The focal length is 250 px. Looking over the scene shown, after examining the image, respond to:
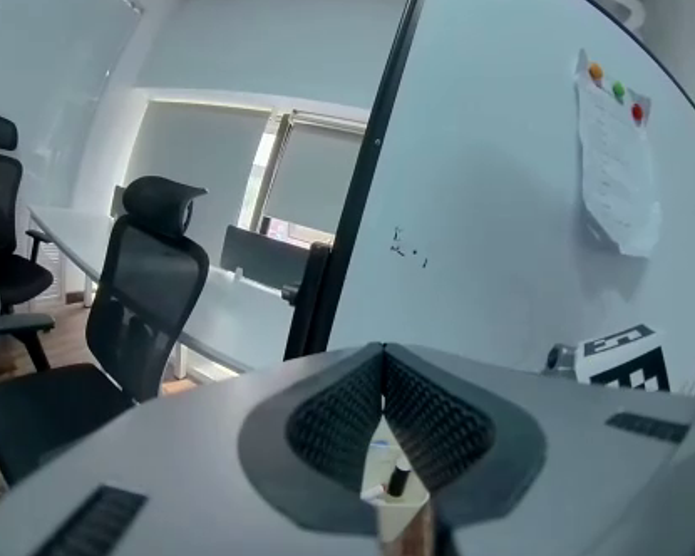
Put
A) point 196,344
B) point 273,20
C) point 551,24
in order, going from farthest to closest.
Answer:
point 273,20, point 196,344, point 551,24

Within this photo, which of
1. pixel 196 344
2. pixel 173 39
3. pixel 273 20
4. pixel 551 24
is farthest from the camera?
pixel 173 39

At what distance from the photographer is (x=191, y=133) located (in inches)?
57.42

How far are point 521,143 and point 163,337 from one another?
0.892m

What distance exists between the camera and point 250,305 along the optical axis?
1.242 m

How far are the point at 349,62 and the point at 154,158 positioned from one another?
1.572 metres

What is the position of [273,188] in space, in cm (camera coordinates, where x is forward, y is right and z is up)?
(143.5, -45.3, 52.2)

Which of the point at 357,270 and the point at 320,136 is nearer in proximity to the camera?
the point at 357,270

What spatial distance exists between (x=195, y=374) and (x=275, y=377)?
6.240 ft

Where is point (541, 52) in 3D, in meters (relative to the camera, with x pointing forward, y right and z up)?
(0.188, 0.256, 0.287)

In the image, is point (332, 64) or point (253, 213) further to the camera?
point (253, 213)

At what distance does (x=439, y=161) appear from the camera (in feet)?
0.742

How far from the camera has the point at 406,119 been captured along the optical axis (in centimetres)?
21.7

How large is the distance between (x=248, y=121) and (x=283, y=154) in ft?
1.196

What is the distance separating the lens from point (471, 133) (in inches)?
8.59

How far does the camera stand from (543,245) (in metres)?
0.245

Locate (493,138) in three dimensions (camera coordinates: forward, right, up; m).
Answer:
(0.218, 0.159, 0.148)

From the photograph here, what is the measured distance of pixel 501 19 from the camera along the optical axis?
0.180 m

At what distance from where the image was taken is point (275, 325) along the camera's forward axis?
1.239 metres

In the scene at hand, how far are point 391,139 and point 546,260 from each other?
23.2cm

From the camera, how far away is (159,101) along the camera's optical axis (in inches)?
57.78

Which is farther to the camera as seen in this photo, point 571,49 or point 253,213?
point 253,213

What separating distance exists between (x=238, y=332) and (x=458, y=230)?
49.44 inches
